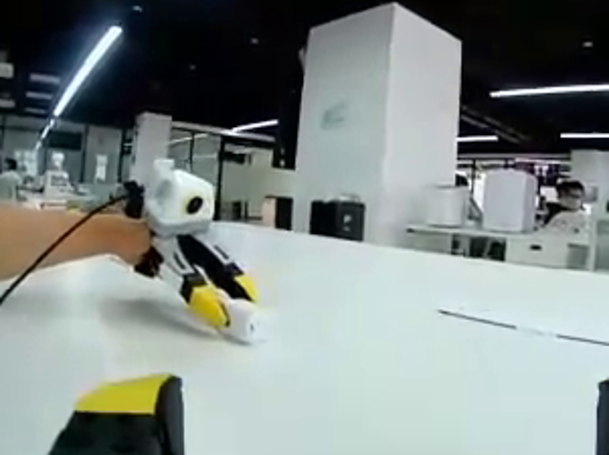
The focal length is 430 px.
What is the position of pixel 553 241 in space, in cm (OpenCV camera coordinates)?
(138.0, 9.6, 210.1)

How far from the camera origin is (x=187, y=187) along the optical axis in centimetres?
45.9

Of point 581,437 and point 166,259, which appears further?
point 166,259

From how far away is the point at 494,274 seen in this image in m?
0.906

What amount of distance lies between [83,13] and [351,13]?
2809mm

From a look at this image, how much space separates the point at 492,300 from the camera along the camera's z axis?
24.77 inches

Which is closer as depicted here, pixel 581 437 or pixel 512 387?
pixel 581 437

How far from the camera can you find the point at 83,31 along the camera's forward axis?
4.038 meters

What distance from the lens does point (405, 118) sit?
3.262 meters

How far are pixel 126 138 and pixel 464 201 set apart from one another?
4892 mm

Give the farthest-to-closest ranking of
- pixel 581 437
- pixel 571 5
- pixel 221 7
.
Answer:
pixel 221 7 → pixel 571 5 → pixel 581 437

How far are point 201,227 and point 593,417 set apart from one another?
437mm

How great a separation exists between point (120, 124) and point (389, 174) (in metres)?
4.395

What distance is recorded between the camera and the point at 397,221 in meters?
3.248

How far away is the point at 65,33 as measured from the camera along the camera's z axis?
4045mm

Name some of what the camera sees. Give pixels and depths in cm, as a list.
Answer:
- tabletop (488, 417): 25.9 cm

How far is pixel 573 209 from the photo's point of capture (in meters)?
3.403

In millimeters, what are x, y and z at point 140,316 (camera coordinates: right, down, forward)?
(-200, 107, 482)
